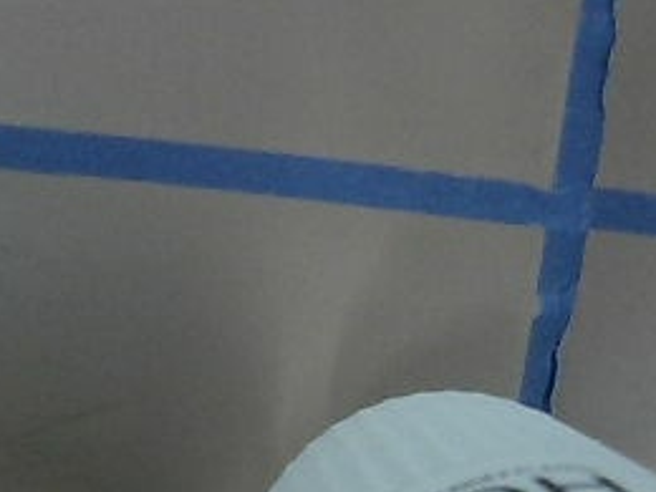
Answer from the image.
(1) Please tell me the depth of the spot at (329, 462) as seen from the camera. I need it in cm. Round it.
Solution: approximately 20 centimetres
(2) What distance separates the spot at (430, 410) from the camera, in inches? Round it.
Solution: approximately 8 inches
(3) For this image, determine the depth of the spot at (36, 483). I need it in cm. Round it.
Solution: approximately 26 centimetres
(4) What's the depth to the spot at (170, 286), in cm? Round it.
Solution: approximately 26 centimetres
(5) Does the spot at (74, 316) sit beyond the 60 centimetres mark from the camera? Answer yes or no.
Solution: no
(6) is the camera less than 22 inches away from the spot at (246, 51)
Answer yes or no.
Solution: yes
